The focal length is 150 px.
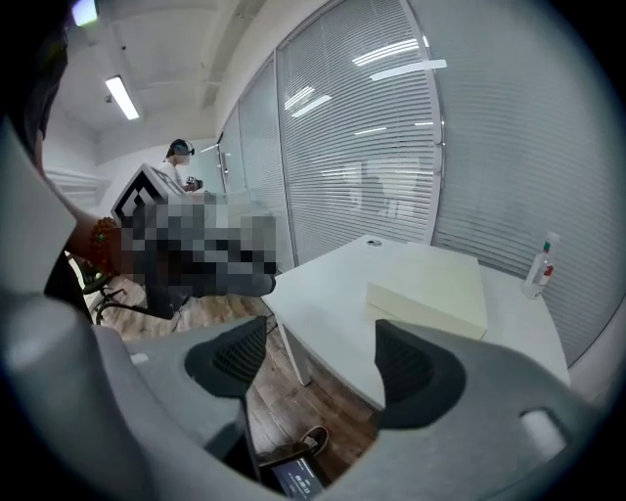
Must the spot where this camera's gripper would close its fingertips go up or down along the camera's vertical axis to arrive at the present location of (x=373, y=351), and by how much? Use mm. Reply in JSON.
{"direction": "down", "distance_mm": 130}

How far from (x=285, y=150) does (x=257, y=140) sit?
0.59m

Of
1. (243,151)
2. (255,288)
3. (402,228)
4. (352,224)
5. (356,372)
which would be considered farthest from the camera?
(243,151)

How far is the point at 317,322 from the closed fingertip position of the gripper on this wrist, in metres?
0.21

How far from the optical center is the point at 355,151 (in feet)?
2.23

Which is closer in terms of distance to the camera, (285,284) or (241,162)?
(285,284)

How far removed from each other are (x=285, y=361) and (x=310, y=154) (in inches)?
55.13

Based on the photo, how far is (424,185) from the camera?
50.5 centimetres

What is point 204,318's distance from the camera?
3.846 ft

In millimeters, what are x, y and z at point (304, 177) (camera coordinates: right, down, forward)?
(-70, -498, 1026)

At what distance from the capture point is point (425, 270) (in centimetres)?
31.2

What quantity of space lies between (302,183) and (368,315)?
100.9 cm

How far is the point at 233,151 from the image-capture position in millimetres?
2071

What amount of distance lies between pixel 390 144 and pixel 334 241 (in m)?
0.66

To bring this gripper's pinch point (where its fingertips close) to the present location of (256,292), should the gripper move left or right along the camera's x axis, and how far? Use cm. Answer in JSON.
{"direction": "left", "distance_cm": 4.8}

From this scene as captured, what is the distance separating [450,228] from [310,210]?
0.87 m

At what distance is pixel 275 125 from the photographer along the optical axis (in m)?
1.07

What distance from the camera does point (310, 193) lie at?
103.6cm

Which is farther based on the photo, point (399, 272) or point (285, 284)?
point (285, 284)

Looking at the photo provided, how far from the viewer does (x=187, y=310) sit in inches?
49.27

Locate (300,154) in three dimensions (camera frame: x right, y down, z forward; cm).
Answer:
(-9.8, -66.4, 97.2)

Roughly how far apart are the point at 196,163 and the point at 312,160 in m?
3.91

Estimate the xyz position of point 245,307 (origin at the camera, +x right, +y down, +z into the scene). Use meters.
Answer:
(-0.674, 0.614, 1.323)

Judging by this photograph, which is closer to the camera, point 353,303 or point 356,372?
point 356,372

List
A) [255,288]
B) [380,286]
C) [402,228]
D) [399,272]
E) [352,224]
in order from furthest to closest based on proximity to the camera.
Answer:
[352,224] > [402,228] > [399,272] > [380,286] > [255,288]

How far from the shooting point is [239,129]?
5.453ft

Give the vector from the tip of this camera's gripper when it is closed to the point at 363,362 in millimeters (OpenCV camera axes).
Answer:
(87, 139, 92)
